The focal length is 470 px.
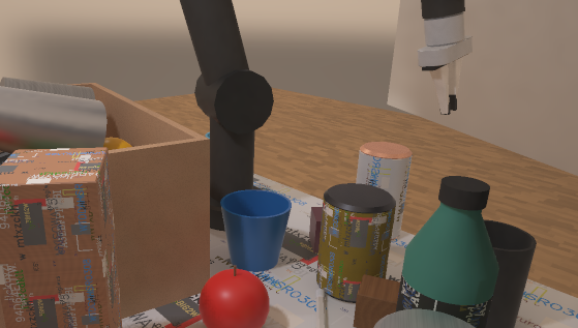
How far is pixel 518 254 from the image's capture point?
44.0 cm

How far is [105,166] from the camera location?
31.9 cm

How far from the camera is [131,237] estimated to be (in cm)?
42.8

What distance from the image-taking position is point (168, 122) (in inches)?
19.90

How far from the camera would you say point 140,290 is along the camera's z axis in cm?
44.9

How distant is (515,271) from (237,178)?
34.4 centimetres

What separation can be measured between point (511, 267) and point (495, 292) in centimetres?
2.8

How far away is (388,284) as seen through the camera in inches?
18.54

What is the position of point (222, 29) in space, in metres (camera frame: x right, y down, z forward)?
(-0.081, -0.161, 0.566)

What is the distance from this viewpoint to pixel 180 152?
0.435 m

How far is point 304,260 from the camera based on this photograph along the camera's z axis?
0.580 m

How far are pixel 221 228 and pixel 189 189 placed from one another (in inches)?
7.56

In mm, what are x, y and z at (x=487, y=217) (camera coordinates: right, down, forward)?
(1103, 304, 2759)
